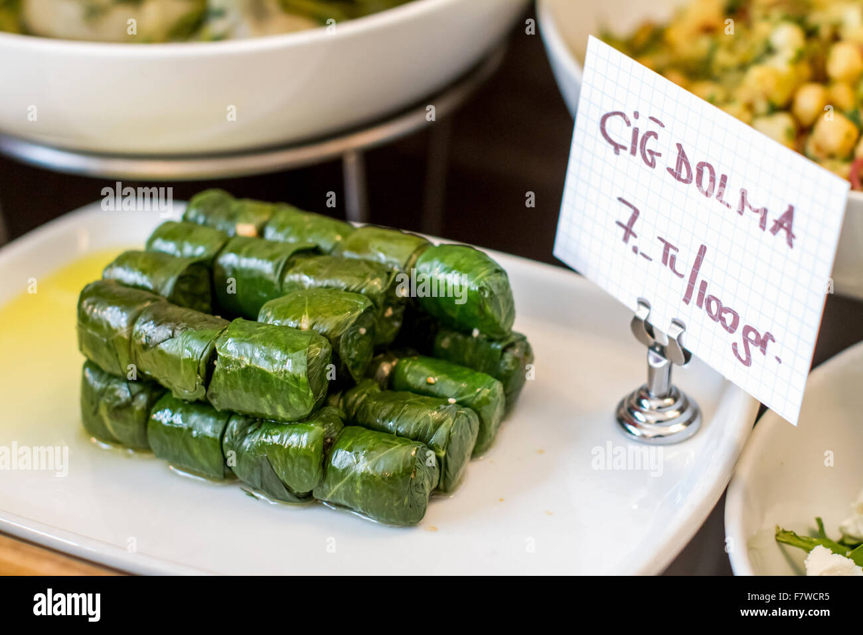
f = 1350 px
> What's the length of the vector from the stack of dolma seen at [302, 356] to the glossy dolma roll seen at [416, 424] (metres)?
Around 0.042 m.
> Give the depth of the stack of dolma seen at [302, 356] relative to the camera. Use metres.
Depth: 0.399 m.
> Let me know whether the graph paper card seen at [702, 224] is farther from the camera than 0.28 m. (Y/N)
Y.
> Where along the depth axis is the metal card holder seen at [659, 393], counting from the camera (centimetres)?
44.4 cm from the camera.
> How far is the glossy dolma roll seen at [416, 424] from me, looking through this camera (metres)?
It's 0.413 m away.
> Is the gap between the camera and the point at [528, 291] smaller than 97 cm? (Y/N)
Y.
